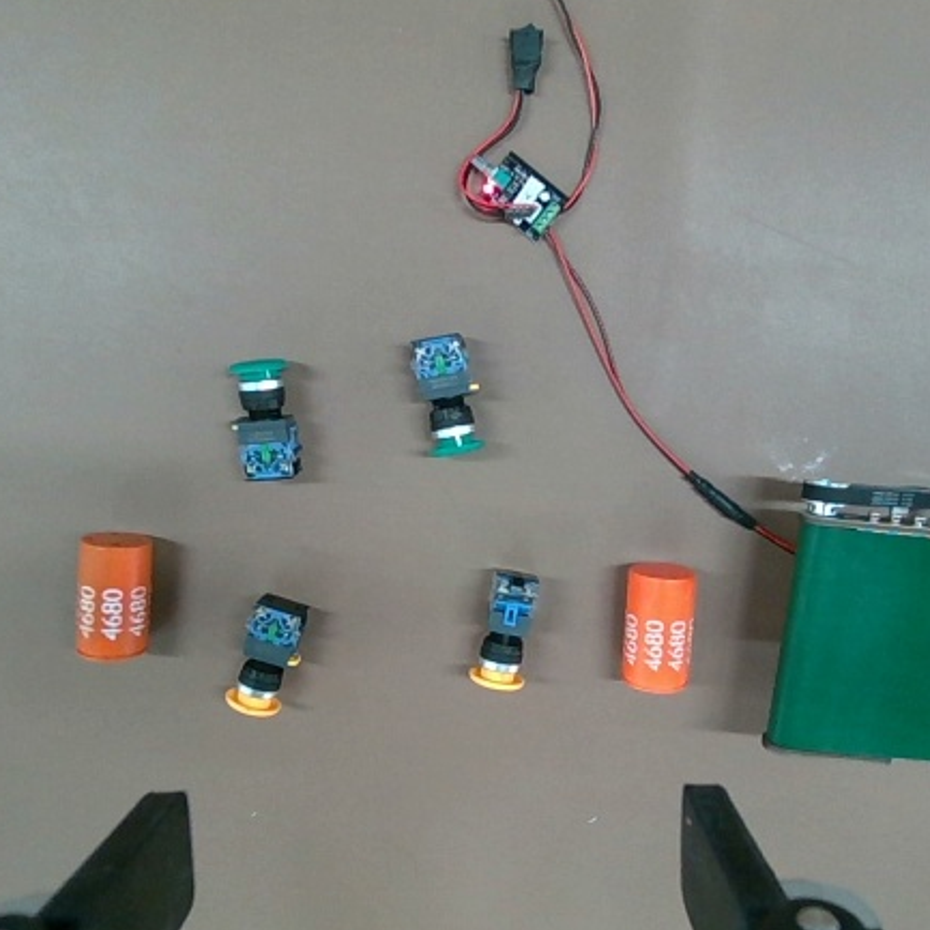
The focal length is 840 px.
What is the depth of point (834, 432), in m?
0.576
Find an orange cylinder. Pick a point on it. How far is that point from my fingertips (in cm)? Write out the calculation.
Where the fingertips would meet: pixel (442, 807), depth ≈ 16.4 cm
Orange cylinder: pixel (112, 563), depth ≈ 54.6 cm
Forward = object depth − fingertip depth = 54.6 − 16.4 = 38.2 cm
Right of the fingertips ≈ -24.1 cm
Down from the fingertips ≈ -1.5 cm
Distance = √(forward² + right² + down²) = √(38.2² + (-24.1)² + (-1.5)²) = 45.2 cm
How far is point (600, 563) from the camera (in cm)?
59.1
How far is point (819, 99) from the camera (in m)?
0.540
